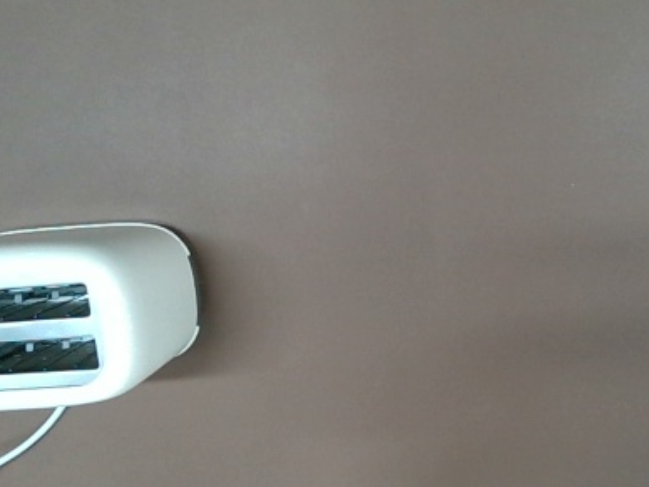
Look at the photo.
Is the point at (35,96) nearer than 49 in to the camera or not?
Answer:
Yes.
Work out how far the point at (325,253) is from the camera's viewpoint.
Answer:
About 640 mm.
